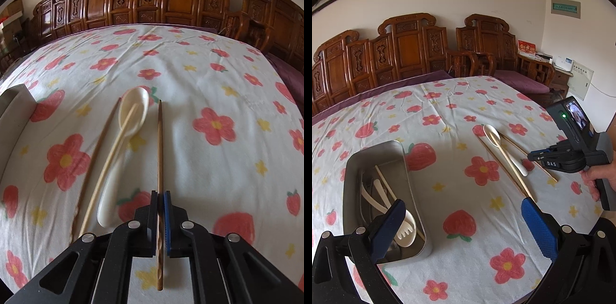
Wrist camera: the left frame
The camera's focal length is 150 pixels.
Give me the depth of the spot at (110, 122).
Roughly 17.1 cm.

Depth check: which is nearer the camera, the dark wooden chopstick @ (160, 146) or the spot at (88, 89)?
The dark wooden chopstick @ (160, 146), by the look of it.

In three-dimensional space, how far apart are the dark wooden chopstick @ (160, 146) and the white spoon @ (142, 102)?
roughly 5.8 cm

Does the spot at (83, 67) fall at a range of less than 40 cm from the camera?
yep

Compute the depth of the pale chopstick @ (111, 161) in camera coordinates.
Approximately 13.9 cm.

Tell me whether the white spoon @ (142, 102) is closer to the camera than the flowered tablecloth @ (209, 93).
yep

